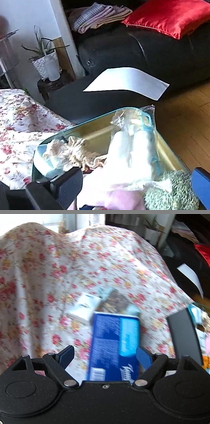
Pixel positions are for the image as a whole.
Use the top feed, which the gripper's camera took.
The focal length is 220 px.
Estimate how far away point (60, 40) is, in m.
1.08
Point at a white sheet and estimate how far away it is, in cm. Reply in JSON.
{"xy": [127, 84], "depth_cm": 70.0}
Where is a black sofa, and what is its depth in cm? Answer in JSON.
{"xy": [162, 49], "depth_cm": 91.5}
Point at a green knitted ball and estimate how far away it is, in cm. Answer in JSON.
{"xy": [171, 205], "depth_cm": 19.3}
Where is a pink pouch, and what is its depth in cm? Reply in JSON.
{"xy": [121, 202], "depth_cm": 20.8}
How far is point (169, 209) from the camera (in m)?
0.19
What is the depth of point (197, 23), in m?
0.93
